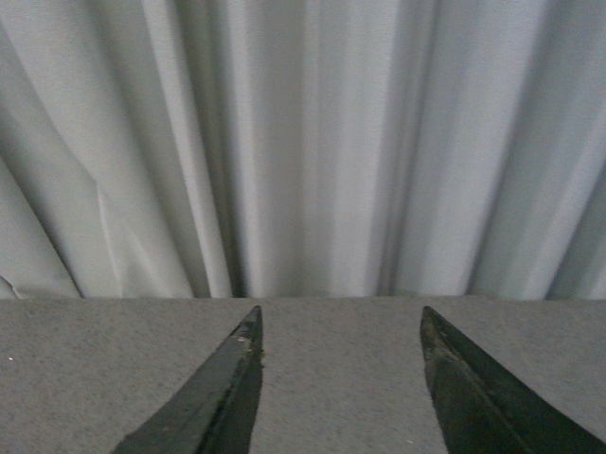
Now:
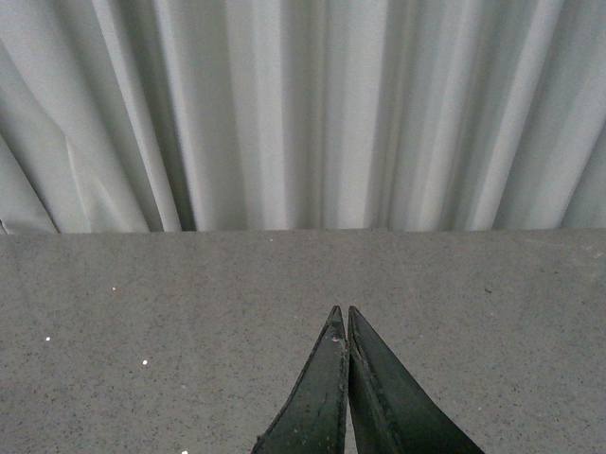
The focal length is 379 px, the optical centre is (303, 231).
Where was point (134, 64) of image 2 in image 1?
[193, 98]
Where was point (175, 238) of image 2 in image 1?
[227, 308]
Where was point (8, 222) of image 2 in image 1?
[20, 286]
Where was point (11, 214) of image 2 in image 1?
[25, 276]
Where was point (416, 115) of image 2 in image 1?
[534, 161]
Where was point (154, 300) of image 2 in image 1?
hidden
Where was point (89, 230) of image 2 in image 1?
[120, 295]
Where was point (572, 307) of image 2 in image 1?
out of view
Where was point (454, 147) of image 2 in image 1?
[585, 201]
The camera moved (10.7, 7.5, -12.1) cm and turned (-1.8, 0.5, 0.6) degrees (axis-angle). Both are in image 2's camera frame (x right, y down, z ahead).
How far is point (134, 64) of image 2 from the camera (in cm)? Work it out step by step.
In image 1: (193, 98)
Lens distortion: small
With the camera's turn undone = (193, 98) rotated by (1.8, -0.5, -0.6) degrees = (187, 85)
Parallax in x = 187 - 134 = 53 px
Pixels from centre = 187 - 303 = -116 px
Depth = (focal length * move right - pixels from centre * move ahead) / parallax = (379 * 10.7 - (-116) * (-12.1)) / 53 = (4055.3 - 1403.6) / 53 = 2651.7 / 53 = 50.0 cm
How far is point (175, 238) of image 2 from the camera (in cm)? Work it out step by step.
In image 1: (227, 308)
Lens distortion: small
With the camera's turn undone = (227, 308) rotated by (1.8, -0.5, -0.6) degrees = (225, 297)
Parallax in y = 297 - 238 = 59 px
Pixels from centre = 297 - 231 = 66 px
Depth = (focal length * move down - pixels from centre * move ahead) / parallax = (379 * 7.5 - 66 * (-12.1)) / 59 = (2842.5 - (-798.6)) / 59 = 3641.1 / 59 = 61.7 cm
